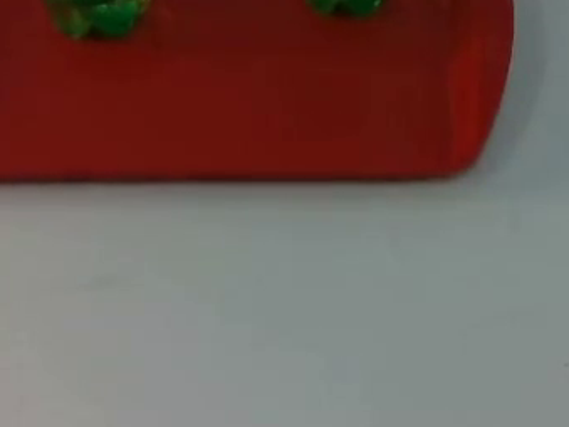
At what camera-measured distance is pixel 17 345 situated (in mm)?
481

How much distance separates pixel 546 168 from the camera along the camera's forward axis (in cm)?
52.9

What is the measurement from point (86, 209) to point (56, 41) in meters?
0.14

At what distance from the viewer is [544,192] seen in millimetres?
518

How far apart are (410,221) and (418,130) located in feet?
0.21

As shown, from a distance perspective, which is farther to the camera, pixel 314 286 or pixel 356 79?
pixel 356 79

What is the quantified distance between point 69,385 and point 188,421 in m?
0.06

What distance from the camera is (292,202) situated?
528 mm

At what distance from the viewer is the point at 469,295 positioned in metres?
0.48

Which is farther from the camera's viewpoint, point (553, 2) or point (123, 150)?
point (553, 2)

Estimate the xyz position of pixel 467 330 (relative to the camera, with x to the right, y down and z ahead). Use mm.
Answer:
(84, 54, 463)

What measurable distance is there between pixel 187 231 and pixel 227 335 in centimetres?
7.0

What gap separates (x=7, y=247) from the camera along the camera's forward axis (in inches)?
20.58

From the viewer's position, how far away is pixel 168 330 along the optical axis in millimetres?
479

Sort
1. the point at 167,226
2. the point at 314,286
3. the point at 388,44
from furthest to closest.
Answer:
the point at 388,44, the point at 167,226, the point at 314,286

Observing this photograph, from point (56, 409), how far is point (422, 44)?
0.30 meters

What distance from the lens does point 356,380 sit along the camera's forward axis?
0.45m

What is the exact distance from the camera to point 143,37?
0.62 metres

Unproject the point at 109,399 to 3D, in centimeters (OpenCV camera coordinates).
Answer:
(-7.6, 8.1, 45.6)

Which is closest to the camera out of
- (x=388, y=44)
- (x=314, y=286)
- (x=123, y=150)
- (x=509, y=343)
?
(x=509, y=343)

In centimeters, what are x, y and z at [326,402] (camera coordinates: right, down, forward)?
(1.8, 8.3, 44.4)

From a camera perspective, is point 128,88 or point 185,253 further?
point 128,88
